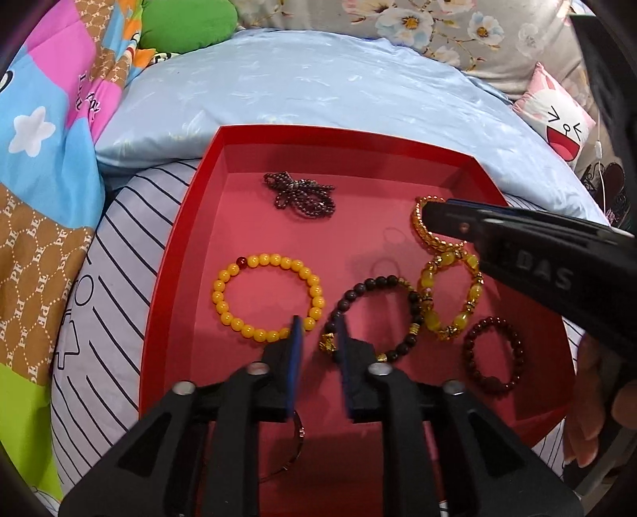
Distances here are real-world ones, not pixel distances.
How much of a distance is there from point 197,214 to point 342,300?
104 millimetres

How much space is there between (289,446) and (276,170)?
205mm

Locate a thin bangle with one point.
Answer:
(295, 446)

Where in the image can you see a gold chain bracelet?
[422,235]

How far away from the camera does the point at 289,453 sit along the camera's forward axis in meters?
0.10

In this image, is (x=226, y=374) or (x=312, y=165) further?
(x=312, y=165)

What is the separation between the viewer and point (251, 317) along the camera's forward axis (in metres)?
0.14

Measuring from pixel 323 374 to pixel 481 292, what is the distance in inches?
5.30

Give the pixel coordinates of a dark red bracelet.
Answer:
(494, 358)

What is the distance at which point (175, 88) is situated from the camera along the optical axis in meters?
0.23

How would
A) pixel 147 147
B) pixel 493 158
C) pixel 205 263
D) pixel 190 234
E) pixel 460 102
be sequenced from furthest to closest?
pixel 460 102 > pixel 493 158 > pixel 147 147 > pixel 205 263 > pixel 190 234

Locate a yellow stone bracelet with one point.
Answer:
(450, 298)

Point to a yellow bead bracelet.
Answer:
[269,298]

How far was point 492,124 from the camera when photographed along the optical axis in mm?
357

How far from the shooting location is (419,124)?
0.814 ft

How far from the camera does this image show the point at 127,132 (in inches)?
6.91

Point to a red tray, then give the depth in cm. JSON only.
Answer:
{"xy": [179, 239], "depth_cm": 11.3}

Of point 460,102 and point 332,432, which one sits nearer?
point 332,432

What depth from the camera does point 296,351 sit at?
0.09m

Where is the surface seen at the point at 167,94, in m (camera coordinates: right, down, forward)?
(-0.199, -0.216, 0.222)

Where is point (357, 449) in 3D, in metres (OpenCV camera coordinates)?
(0.021, 0.103, 0.102)

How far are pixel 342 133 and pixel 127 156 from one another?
21.8 cm

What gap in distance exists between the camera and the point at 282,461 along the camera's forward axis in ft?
0.31
